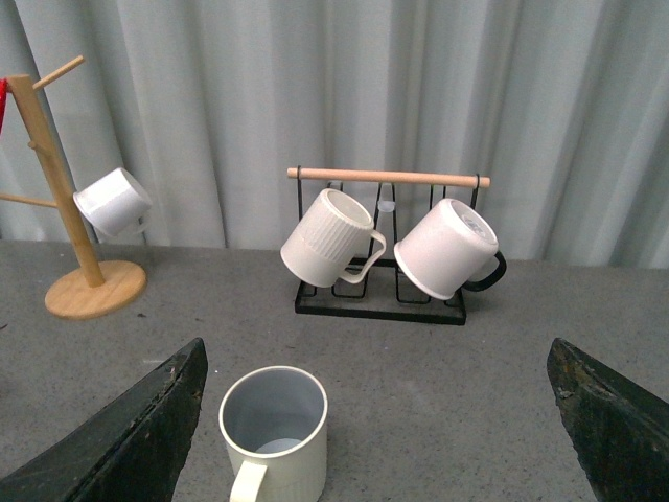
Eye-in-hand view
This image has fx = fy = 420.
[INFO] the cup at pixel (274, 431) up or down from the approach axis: down
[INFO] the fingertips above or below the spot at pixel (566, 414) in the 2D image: above
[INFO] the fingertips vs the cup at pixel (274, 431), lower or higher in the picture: higher
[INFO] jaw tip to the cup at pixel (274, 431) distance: 327 millimetres
